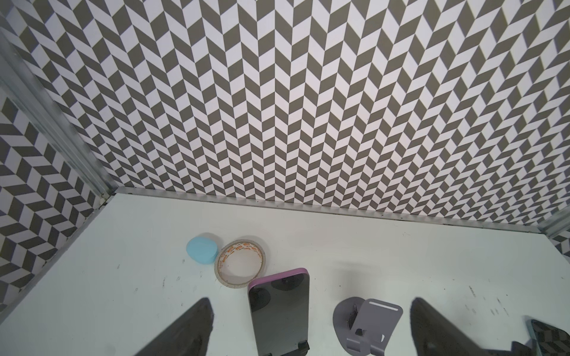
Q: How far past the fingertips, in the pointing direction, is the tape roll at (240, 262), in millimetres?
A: 238 mm
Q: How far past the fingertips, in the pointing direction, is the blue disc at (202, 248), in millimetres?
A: 239 mm
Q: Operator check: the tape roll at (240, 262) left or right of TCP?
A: Left
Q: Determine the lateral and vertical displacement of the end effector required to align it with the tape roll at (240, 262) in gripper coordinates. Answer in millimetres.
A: 128 mm left and 205 mm down
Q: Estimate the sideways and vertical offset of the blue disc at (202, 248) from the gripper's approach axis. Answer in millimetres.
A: 198 mm left and 172 mm down
